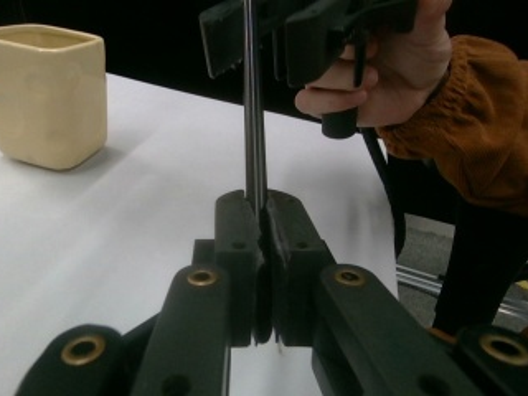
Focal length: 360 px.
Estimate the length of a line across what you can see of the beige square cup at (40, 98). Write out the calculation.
Real size: about 13.6 cm
Edges: (37, 26), (43, 167)
Apparent size = sqrt((43 - 37)^2 + (167 - 26)^2) = 141 px
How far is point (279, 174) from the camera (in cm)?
38.9
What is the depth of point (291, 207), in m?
0.099
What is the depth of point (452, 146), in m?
0.285
